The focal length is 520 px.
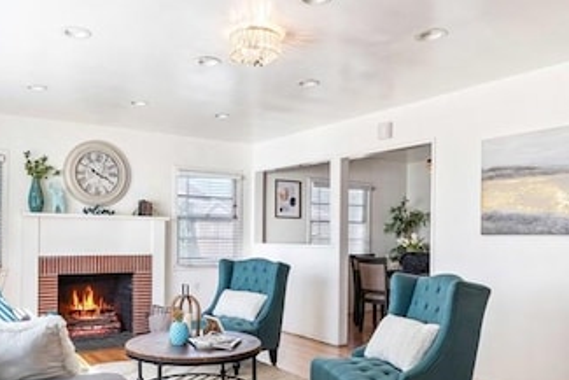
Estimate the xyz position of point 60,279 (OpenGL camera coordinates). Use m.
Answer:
(-2.57, -1.02, -5.65)

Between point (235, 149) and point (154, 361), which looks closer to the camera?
point (154, 361)

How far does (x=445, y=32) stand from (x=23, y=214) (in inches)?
174

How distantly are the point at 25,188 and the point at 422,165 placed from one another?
6053 millimetres

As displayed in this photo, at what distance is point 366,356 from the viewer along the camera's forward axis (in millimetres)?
3342

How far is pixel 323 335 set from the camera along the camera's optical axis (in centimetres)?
583

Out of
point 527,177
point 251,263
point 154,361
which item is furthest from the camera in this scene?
point 251,263

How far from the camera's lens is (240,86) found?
442 cm

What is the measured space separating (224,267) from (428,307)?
8.26 ft

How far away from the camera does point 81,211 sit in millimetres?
5724

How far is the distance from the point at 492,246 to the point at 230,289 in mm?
2395

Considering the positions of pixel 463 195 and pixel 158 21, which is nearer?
pixel 158 21

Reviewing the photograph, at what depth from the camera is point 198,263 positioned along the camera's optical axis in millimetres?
6549

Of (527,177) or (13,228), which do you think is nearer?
(527,177)

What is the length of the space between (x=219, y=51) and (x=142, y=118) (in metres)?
2.26

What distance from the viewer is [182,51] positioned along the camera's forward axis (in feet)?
11.7

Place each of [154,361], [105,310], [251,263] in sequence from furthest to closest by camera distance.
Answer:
[105,310] > [251,263] > [154,361]

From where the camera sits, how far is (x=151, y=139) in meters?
6.27

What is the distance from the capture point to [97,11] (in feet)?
9.55

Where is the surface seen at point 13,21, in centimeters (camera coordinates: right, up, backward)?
(-162, 99, -303)

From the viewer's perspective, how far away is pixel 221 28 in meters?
3.18

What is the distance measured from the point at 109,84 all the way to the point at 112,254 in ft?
7.39

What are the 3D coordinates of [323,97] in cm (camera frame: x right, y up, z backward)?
(33, 82, -478)
